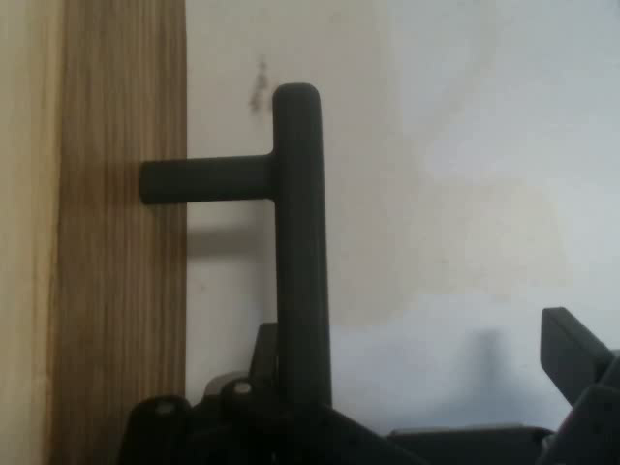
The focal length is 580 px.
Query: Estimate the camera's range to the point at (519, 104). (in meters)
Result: 0.249
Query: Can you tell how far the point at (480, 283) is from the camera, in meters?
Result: 0.237
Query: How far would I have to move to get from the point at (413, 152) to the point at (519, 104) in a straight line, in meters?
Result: 0.049
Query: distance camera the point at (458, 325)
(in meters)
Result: 0.235
